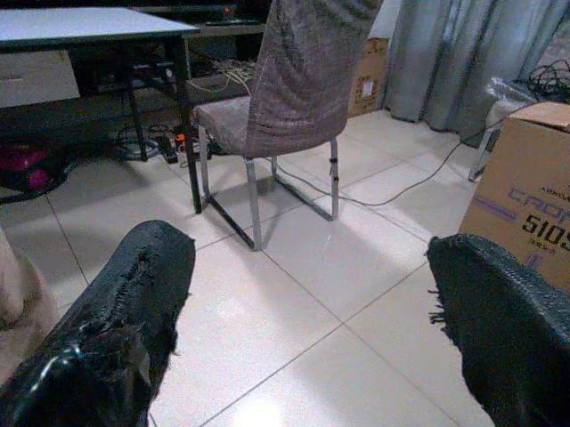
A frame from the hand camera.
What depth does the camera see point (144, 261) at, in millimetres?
75mm or so.
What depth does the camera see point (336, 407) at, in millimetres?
829mm or so.
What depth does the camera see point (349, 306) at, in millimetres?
1060mm or so.
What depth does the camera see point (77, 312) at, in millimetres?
61mm or so.
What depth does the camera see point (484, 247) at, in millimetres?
80mm or so.
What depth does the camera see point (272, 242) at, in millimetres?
1296mm or so.
